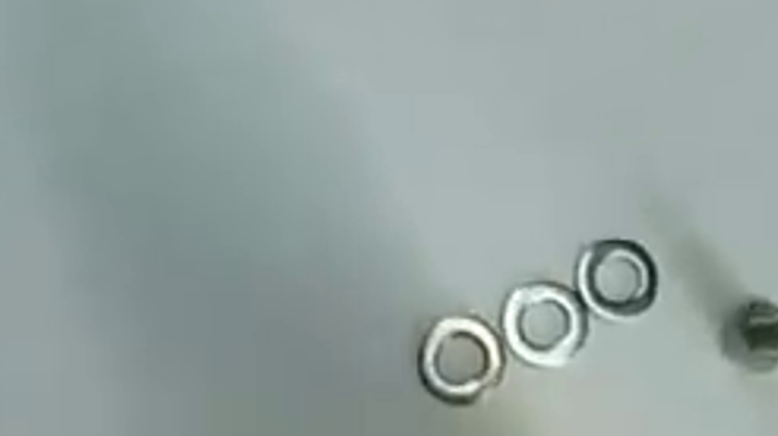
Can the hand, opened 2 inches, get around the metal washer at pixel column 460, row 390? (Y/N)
Y.

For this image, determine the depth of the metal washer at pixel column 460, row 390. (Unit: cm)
14.5 centimetres.

